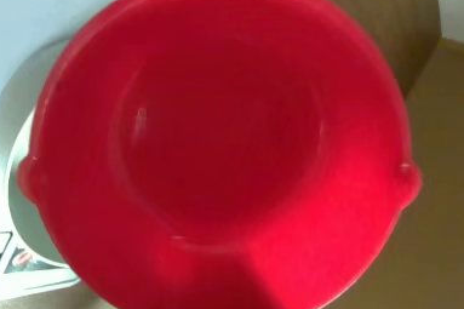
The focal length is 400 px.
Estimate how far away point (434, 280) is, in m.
0.718
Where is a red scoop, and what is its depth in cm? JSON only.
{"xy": [219, 179], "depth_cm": 9.5}
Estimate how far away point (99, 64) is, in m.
0.079
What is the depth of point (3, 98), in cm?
17.5
